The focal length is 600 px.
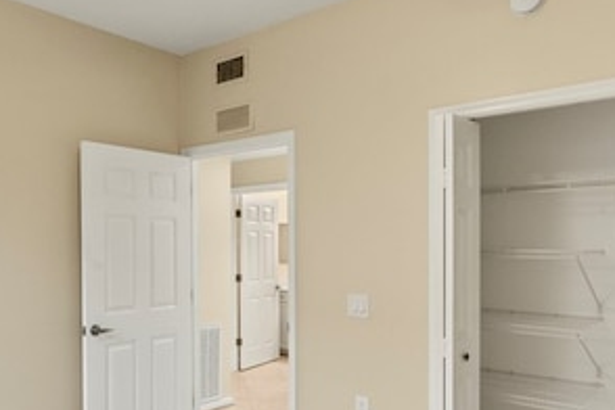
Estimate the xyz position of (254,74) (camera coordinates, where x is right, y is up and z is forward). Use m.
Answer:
(-0.35, 0.79, 3.68)

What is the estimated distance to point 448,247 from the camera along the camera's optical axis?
2740mm

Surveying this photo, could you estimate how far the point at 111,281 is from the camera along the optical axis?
341 cm

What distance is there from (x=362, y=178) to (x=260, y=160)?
3038 mm

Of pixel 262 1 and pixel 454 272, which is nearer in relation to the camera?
pixel 454 272

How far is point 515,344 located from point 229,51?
8.10 ft

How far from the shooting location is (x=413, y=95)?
3113mm

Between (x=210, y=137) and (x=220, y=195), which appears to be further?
(x=220, y=195)

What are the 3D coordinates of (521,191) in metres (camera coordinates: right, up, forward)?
(1.18, 0.06, 3.58)

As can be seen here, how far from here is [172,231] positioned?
152 inches

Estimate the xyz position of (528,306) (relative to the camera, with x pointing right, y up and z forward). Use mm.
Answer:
(1226, -590, 3566)

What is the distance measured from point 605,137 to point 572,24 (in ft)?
2.79

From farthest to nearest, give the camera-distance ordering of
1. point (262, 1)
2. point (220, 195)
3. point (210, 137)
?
point (220, 195)
point (210, 137)
point (262, 1)

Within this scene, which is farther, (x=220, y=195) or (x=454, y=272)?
(x=220, y=195)

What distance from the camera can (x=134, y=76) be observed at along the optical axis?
149 inches

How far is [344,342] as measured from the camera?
3251 mm

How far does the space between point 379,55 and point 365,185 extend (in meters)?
0.67

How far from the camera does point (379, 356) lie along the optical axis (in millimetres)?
3122

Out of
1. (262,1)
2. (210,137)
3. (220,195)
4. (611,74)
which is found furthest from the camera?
(220,195)

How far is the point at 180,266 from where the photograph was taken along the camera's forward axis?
389 centimetres

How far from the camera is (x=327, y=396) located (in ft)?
10.8

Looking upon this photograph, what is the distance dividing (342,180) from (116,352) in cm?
167

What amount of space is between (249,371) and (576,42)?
475 centimetres
